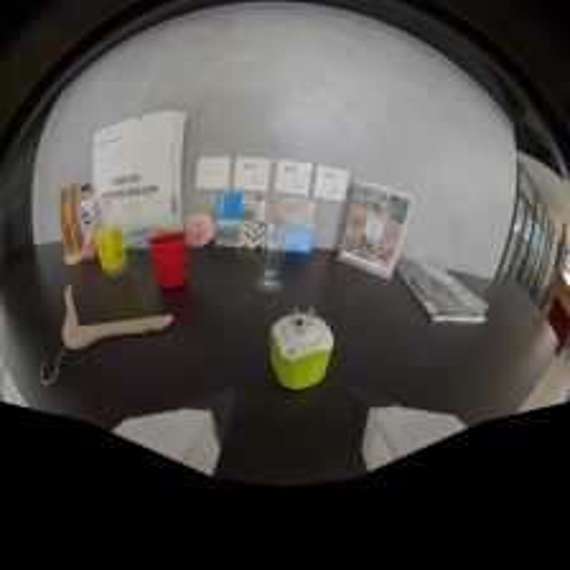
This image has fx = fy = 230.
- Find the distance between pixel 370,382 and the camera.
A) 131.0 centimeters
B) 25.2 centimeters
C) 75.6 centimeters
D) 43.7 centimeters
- B) 25.2 centimeters
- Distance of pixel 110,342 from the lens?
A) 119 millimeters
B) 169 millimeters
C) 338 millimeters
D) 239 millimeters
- D) 239 millimeters
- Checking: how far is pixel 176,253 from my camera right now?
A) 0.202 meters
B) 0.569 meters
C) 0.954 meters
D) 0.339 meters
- D) 0.339 meters
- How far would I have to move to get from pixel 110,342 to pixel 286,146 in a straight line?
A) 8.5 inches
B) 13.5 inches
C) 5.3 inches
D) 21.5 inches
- D) 21.5 inches
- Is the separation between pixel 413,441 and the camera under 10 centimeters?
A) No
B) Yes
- B) Yes
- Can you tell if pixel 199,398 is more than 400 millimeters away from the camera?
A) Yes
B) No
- B) No
